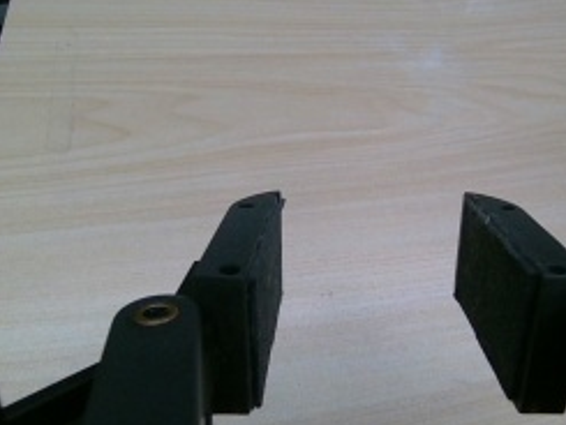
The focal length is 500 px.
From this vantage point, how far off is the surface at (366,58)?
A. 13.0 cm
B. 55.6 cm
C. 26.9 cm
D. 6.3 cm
C

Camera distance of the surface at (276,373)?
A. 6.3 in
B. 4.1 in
A

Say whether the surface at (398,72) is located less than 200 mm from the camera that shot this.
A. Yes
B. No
B

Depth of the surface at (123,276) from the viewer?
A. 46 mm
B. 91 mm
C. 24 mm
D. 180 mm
D

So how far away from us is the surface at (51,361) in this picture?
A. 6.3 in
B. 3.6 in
A

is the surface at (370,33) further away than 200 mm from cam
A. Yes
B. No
A

